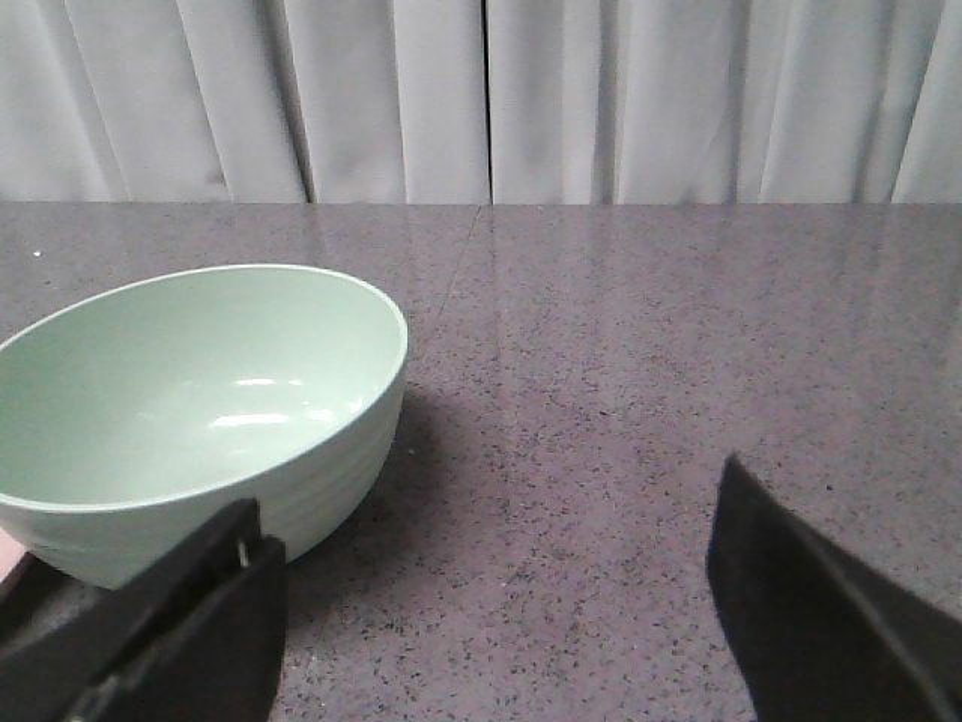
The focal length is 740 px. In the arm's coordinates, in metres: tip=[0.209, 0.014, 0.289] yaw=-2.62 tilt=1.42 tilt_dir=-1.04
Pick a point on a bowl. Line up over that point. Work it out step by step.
Bowl: at (182, 394)
Spot straight below the gripper: below the picture
Offset right in the picture ≈ -0.182 m
Offset up in the picture ≈ 0.271 m
Picture right, in the arm's axes = (cos(yaw), sin(yaw)) = (cos(-2.62), sin(-2.62)) = (-0.867, -0.498)
Picture up, in the arm's axes = (-sin(yaw), cos(yaw)) = (0.498, -0.867)
Move = offset right * picture right + offset up * picture up = -0.182 * (-0.867, -0.498) + 0.271 * (0.498, -0.867) = (0.293, -0.144) m
Goal = tip + move = (0.209, 0.014) + (0.293, -0.144) = (0.502, -0.130) m
Length of the move = sqrt(0.293^2 + (-0.144)^2) = 0.326 m
Already lined up (within 0.02 m)? 0.326 >= 0.02, so no
